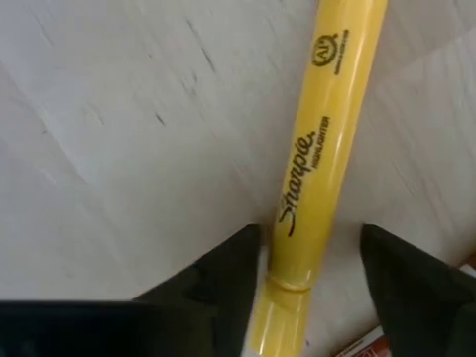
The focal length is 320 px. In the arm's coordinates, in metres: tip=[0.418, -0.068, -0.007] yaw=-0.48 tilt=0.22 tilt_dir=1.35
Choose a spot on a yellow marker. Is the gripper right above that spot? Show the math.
Yellow marker: pixel (348, 18)
Going straight down, the gripper lands at: (314, 237)
Offset right in the picture ≈ 0.007 m
Offset up in the picture ≈ 0.062 m
Picture right, in the arm's axes = (cos(yaw), sin(yaw)) = (cos(-0.48), sin(-0.48)) = (0.887, -0.462)
Picture up, in the arm's axes = (-sin(yaw), cos(yaw)) = (0.462, 0.887)
Move = offset right · picture right + offset up · picture up = 0.007 · (0.887, -0.462) + 0.062 · (0.462, 0.887) = (0.035, 0.052) m
Goal = tip + move = (0.418, -0.068) + (0.035, 0.052) = (0.453, -0.016) m
Distance to move = √(0.035² + 0.052²) = 0.063 m
Lined up (within 0.02 m)? 0.063 ≥ 0.02, so no
